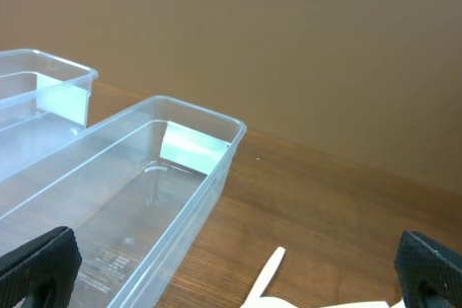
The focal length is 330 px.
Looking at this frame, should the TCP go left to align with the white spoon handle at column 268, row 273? no
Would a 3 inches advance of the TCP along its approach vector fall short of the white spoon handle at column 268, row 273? yes
